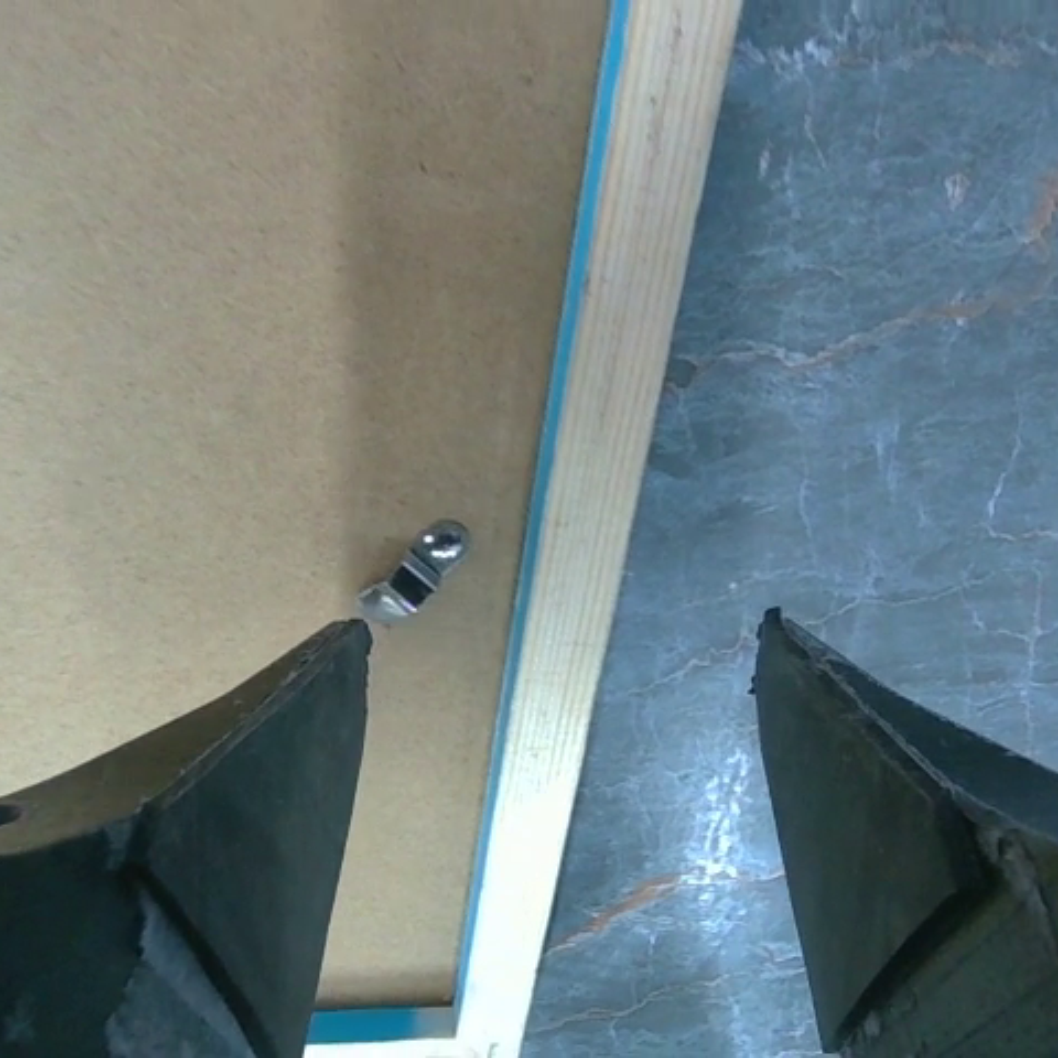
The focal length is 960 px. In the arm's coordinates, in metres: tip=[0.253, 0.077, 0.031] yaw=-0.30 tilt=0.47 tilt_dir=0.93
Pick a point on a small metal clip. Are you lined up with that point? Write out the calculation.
Small metal clip: pixel (391, 600)
Spot straight below the gripper: (540, 573)
Gap right in the image ≈ -0.026 m
Gap up in the image ≈ -0.003 m
Image right, in the arm's axes = (cos(yaw), sin(yaw)) = (cos(-0.30), sin(-0.30)) = (0.955, -0.296)
Image up, in the arm's axes = (-sin(yaw), cos(yaw)) = (0.296, 0.955)
Move = gap right · image right + gap up · image up = -0.026 · (0.955, -0.296) + (-0.003) · (0.296, 0.955) = (-0.026, 0.005) m
Target = tip + move = (0.253, 0.077) + (-0.026, 0.005) = (0.227, 0.082) m
Length of the move = √((-0.026)² + 0.005²) = 0.026 m
Lined up (within 0.02 m)? 0.026 ≥ 0.02, so no
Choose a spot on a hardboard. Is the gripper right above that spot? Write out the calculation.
Hardboard: pixel (104, 265)
Spot straight below the gripper: (540, 573)
Gap right in the image ≈ -0.061 m
Gap up in the image ≈ 0.055 m
Image right, in the arm's axes = (cos(yaw), sin(yaw)) = (cos(-0.30), sin(-0.30)) = (0.955, -0.296)
Image up, in the arm's axes = (-sin(yaw), cos(yaw)) = (0.296, 0.955)
Move = gap right · image right + gap up · image up = -0.061 · (0.955, -0.296) + 0.055 · (0.296, 0.955) = (-0.042, 0.071) m
Target = tip + move = (0.253, 0.077) + (-0.042, 0.071) = (0.211, 0.148) m
Length of the move = √((-0.042)² + 0.071²) = 0.082 m
Lined up (within 0.02 m)? 0.082 ≥ 0.02, so no
